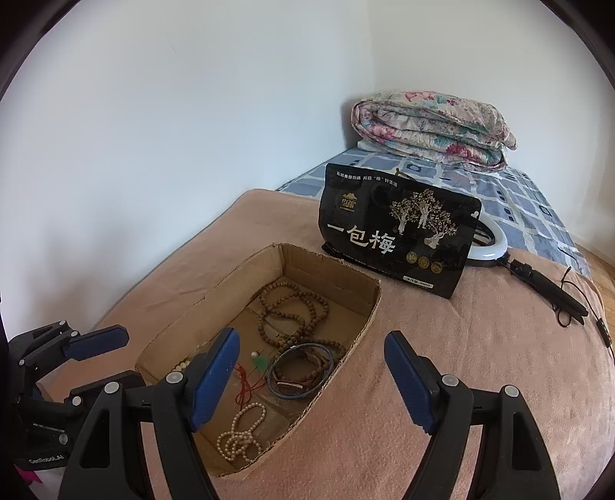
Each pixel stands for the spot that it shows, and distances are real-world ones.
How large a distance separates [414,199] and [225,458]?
0.377 m

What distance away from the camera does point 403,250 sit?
12.61 inches

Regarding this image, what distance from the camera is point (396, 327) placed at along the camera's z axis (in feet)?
0.930

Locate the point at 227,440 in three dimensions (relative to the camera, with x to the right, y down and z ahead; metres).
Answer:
(-0.084, 0.177, 0.185)

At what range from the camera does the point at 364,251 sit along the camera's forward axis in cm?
35.4

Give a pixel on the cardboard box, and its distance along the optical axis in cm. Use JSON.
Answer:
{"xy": [338, 285], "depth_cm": 30.9}

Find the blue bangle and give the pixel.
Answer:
[301, 372]

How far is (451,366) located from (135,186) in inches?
22.85

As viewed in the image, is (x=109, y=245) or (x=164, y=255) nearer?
(x=109, y=245)

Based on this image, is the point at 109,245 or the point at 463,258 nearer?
the point at 463,258

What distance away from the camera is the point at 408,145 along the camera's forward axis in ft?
2.867

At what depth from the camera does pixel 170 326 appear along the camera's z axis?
0.234 metres

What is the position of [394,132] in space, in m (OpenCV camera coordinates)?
(0.373, -0.583, 0.859)

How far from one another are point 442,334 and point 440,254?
0.349 feet

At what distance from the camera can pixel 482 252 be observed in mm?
331

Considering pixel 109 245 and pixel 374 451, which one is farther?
pixel 109 245

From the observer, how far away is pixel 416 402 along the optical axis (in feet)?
0.230

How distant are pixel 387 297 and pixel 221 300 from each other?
0.746 ft

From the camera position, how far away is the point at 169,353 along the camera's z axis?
23.7 centimetres
